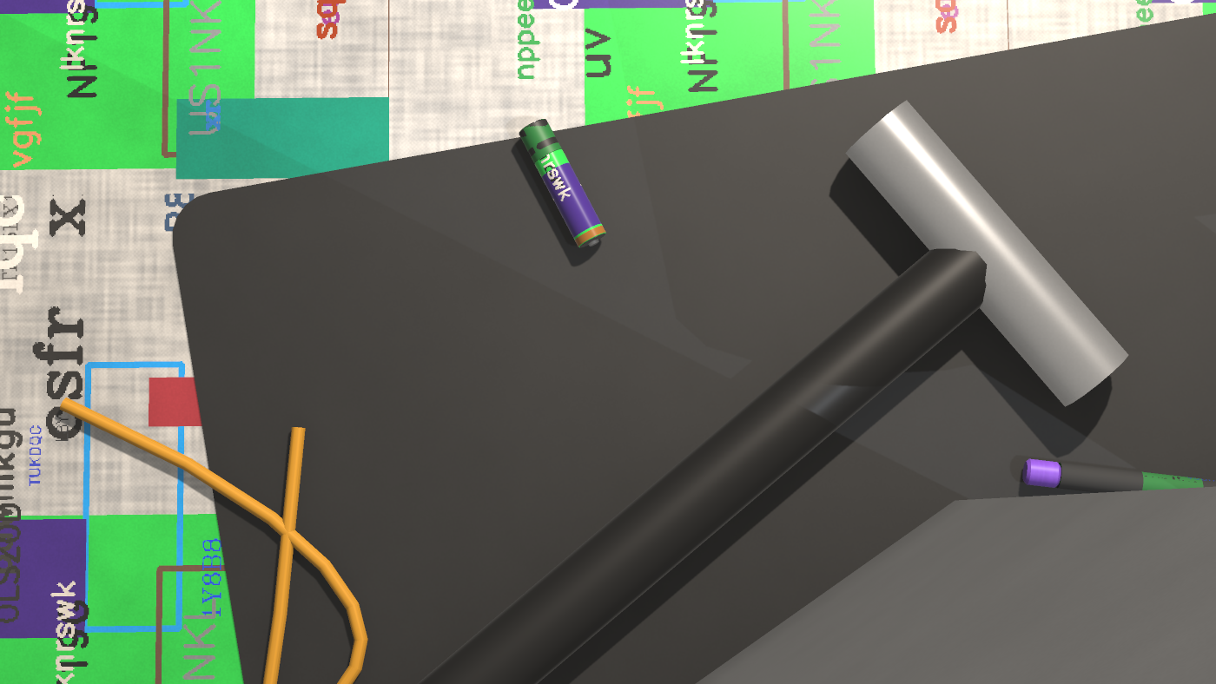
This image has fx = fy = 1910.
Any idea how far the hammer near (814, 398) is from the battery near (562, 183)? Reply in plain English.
The vector from the hammer near (814, 398) to the battery near (562, 183) has a length of 11.0 cm.
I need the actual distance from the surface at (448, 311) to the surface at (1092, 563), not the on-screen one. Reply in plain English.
The actual distance between the surface at (448, 311) and the surface at (1092, 563) is close to 31.2 cm.
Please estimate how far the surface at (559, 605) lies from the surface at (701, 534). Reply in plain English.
The direct distance between the surface at (559, 605) and the surface at (701, 534) works out to 5.1 cm.
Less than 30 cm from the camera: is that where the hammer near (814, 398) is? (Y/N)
N.
